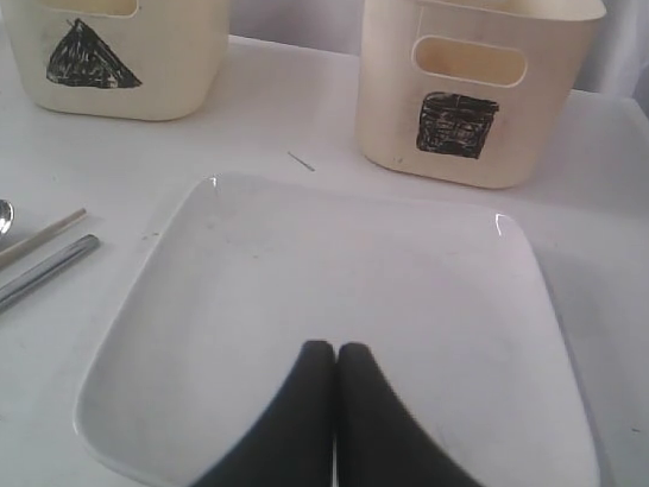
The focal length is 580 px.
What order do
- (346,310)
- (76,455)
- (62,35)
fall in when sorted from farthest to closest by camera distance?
(62,35), (346,310), (76,455)

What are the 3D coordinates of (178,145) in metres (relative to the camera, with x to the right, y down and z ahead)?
(-0.131, -0.088, 0.528)

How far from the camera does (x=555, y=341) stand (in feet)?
1.16

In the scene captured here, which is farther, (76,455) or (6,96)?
(6,96)

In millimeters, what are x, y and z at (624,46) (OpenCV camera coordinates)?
(362, -237, 699)

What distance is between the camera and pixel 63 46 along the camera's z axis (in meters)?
0.49

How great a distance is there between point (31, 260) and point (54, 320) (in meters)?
0.06

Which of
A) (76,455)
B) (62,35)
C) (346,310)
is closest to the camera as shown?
(76,455)

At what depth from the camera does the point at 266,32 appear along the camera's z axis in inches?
30.23

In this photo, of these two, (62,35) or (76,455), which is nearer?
(76,455)

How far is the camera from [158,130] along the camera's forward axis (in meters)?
0.55

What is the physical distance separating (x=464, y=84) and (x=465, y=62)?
0.10 m

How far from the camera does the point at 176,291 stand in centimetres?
37.3

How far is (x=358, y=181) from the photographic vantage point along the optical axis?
501 millimetres

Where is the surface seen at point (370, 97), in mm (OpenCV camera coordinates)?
(38, -120, 476)

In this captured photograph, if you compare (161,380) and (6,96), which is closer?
(161,380)

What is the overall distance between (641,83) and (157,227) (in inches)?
23.75

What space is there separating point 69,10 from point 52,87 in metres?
0.08

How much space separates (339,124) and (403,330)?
0.939ft

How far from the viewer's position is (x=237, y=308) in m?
0.37

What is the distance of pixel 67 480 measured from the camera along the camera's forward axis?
0.28 meters

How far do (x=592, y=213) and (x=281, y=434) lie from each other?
466mm

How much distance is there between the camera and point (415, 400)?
32.1 cm
